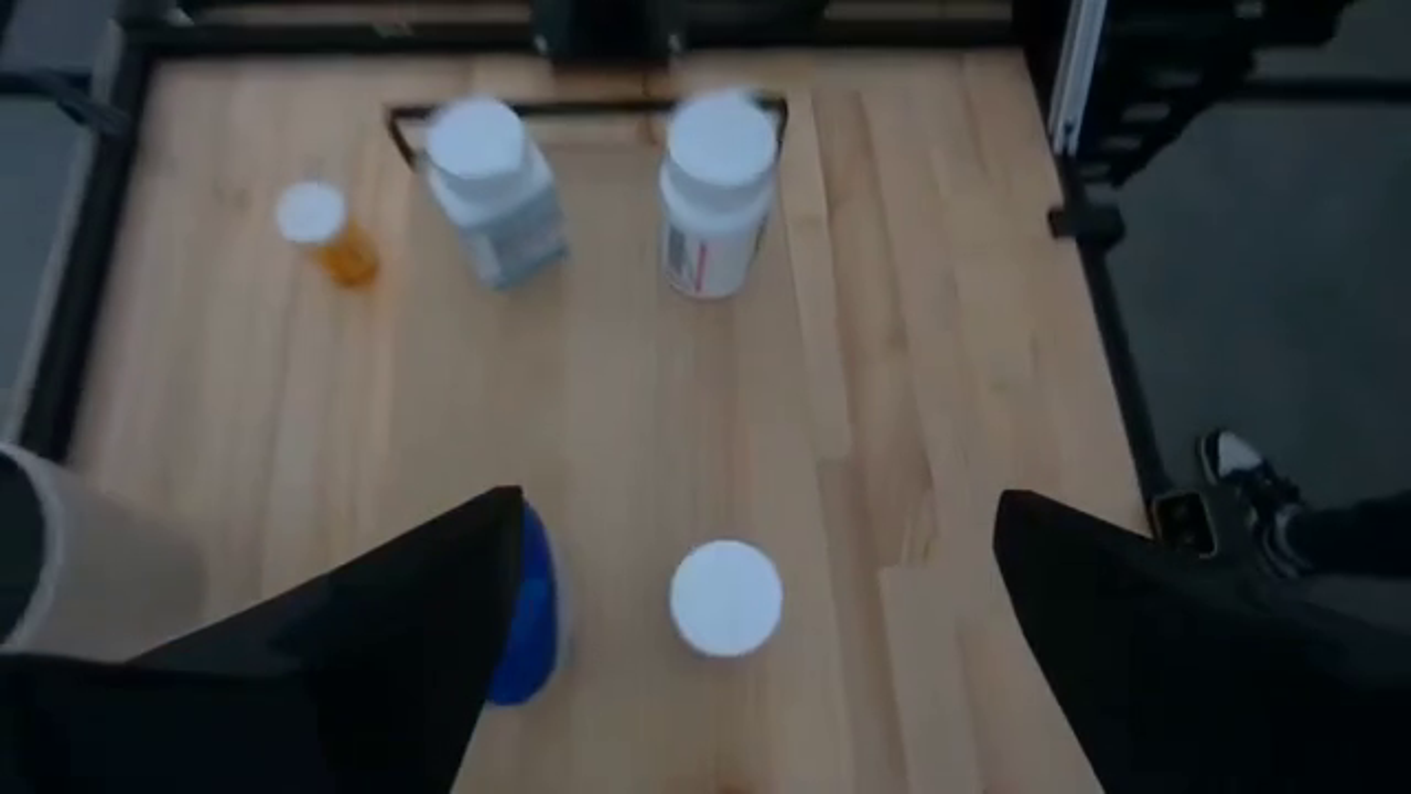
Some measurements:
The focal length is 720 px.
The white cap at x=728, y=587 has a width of 3.7 centimeters.
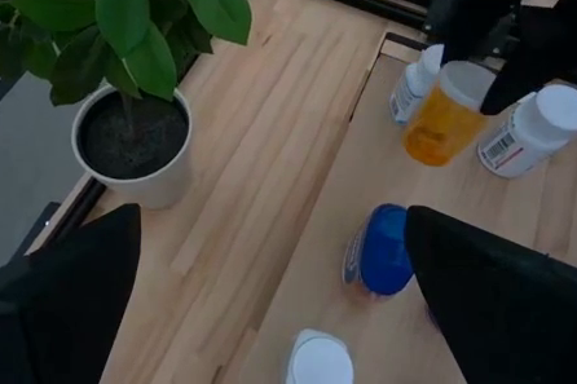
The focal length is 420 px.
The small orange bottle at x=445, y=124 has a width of 4.0 centimeters.
